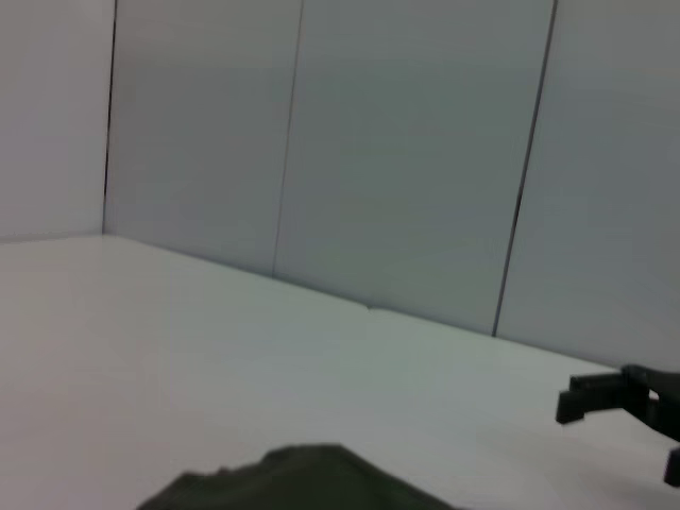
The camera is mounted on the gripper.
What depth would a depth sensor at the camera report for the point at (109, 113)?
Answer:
1154mm
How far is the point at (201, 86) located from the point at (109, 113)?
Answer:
209mm
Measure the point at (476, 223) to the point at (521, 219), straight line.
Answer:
58mm
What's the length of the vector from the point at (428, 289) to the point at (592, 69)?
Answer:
347mm
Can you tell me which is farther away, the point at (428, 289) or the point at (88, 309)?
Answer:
the point at (428, 289)
